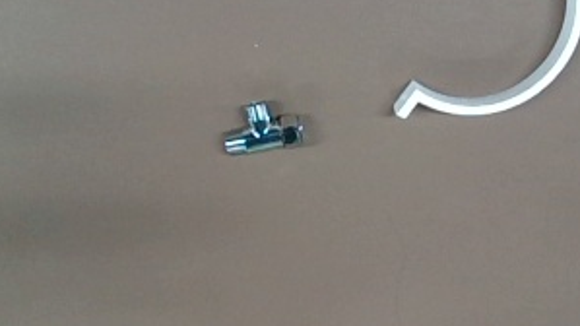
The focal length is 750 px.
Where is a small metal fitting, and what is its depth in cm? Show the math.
Pixel: (266, 132)
Opposite edges: (259, 101), (266, 151)
Apparent span = √((266 - 259)² + (151 - 101)²) = 50 px
Physical span ≈ 3.8 cm
Depth = focal length · physical span / apparent span = 750 · 3.8 / 50 = 57.0 cm
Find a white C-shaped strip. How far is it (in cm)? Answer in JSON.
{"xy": [418, 94], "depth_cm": 56.1}
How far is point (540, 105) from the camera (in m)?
0.576
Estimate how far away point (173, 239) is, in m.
0.599
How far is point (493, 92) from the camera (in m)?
0.573
